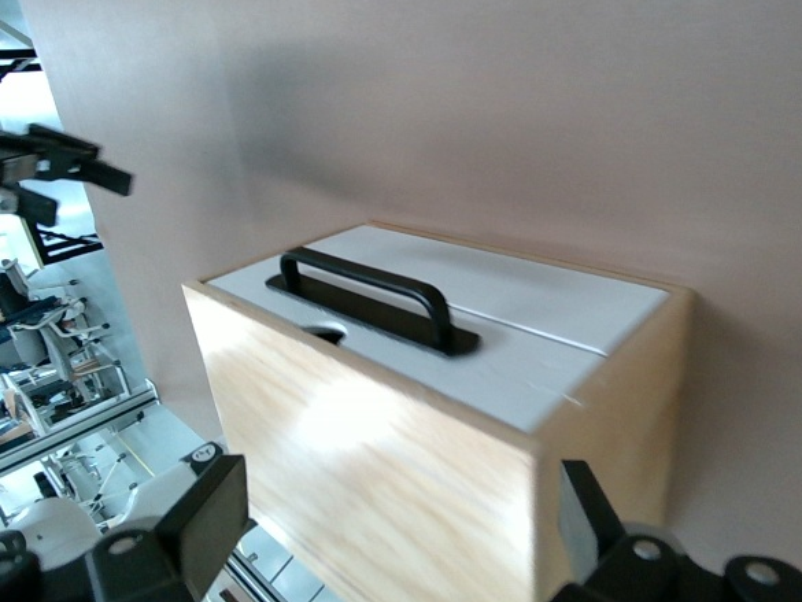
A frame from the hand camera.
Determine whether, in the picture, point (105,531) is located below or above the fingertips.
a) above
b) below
b) below

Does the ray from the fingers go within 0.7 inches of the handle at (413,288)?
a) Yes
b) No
b) No

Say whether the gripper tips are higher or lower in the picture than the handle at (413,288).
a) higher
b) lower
b) lower

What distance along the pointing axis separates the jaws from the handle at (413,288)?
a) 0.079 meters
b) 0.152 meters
b) 0.152 meters

